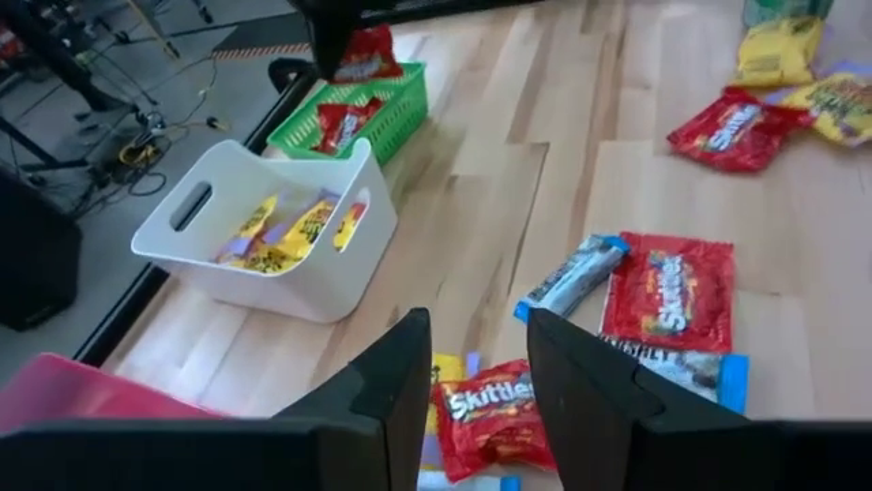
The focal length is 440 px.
**Question:** If this photo were flipped horizontally, which side would the red candy packet at pixel (671, 287) be on, left or right?
**Answer:** Left

**Question:** If you push the red candy packet at pixel (671, 287) toward the centre of the photo, on which side of it are you, right or left?
**Answer:** Right

**Question:** If this photo were placed immediately to the right of another photo, would the yellow packet at pixel (782, 41) be closer to the join than to this photo's outer edge?
**Answer:** No

**Question:** Is the yellow packet at pixel (782, 41) lost if only the left half of the frame is kept?
**Answer:** Yes

